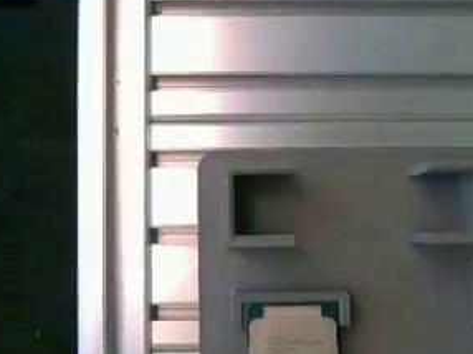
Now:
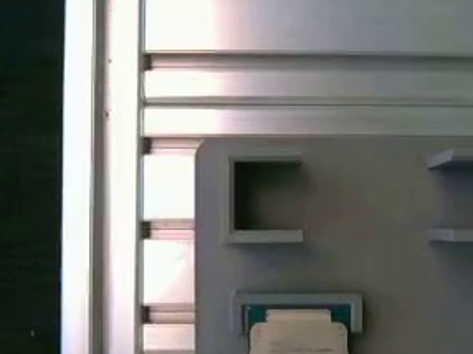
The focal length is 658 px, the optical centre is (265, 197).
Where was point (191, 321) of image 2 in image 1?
[195, 318]
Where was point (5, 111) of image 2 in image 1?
[9, 118]
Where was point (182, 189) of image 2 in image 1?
[186, 198]
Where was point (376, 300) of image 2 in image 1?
[362, 297]
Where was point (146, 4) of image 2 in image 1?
[151, 30]
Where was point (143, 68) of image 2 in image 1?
[149, 89]
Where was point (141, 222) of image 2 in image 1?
[149, 228]
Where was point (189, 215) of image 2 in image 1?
[192, 222]
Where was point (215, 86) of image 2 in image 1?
[216, 105]
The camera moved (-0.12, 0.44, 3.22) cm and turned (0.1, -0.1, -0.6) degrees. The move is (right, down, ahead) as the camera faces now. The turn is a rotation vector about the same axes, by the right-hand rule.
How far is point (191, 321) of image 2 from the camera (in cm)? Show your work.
Match in image 1: (195, 318)
Lens distortion: small
Without the rotation = (195, 318) rotated by (-0.1, 0.1, 0.6) degrees = (195, 318)
Parallax in x = 195 - 191 = 4 px, too small to triangulate
Depth by eye ~ 30.9 cm
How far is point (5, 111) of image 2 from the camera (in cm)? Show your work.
Match in image 1: (9, 118)
Lens distortion: small
Without the rotation = (9, 118) rotated by (-0.1, 0.1, 0.6) degrees = (11, 117)
Parallax in x = 11 - 5 = 6 px, too small to triangulate
Depth by eye ~ 114.3 cm
